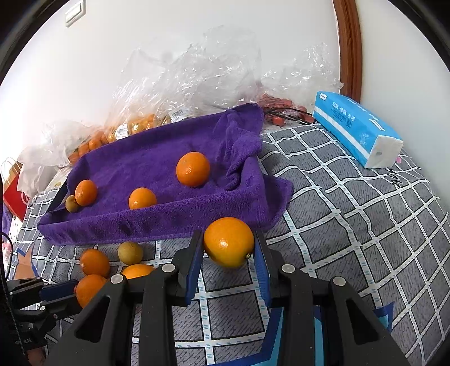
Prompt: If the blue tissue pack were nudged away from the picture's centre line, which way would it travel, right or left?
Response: Right

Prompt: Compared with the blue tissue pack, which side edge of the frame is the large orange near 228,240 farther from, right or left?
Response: Right

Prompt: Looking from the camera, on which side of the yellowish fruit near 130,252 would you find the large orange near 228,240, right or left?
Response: Right

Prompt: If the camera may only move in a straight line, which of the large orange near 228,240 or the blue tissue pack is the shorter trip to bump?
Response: The large orange

